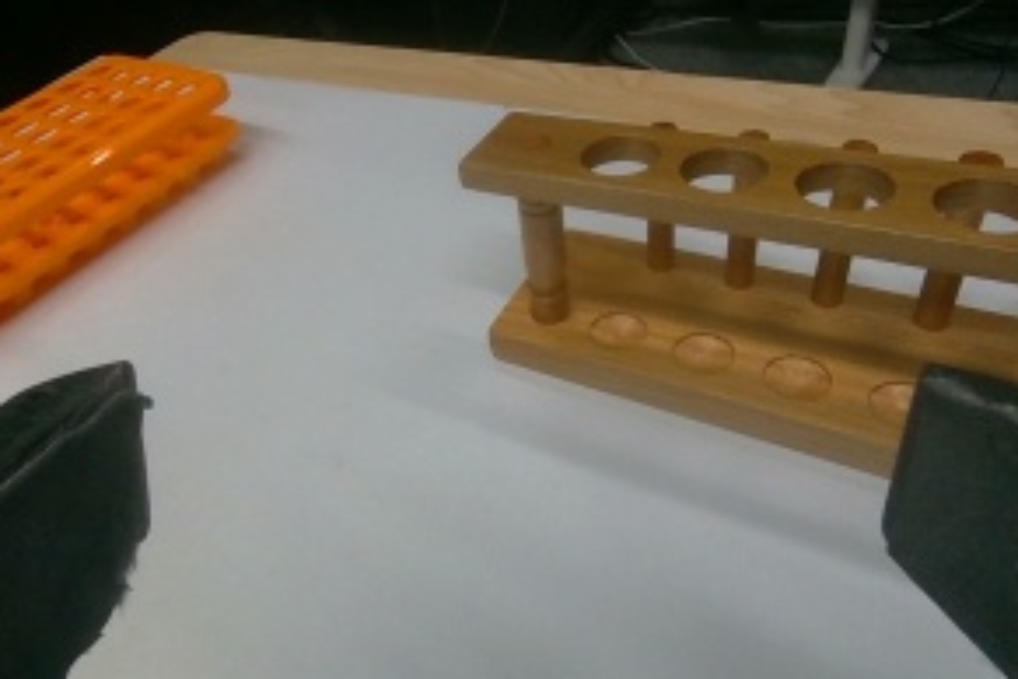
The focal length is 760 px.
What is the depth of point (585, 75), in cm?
49.2
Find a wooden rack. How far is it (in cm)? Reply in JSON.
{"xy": [774, 351], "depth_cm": 24.7}
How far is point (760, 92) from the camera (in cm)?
43.4
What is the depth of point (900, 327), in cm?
24.4
